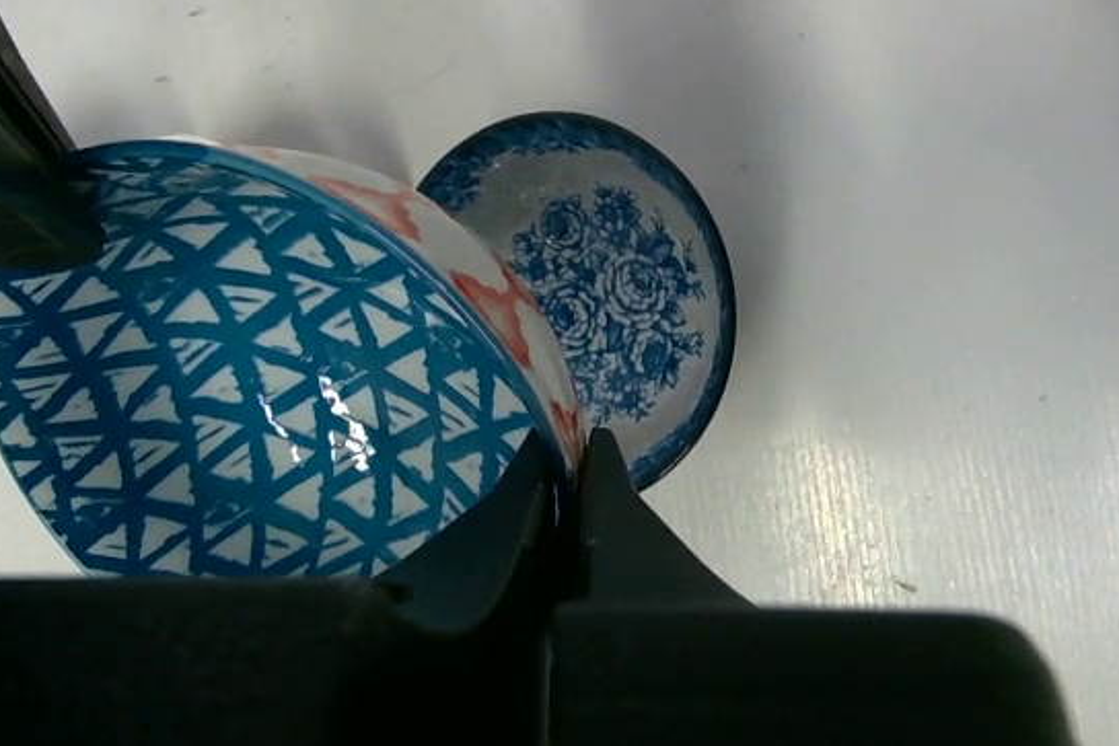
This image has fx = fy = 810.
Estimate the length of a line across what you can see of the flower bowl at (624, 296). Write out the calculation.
Actual size ≈ 10.5 cm
Edge pixels: (512, 120), (713, 413)
Apparent size = √((713 − 512)² + (413 − 120)²) = 355 px
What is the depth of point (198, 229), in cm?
15.1
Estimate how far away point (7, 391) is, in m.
0.149
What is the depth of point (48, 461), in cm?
15.7
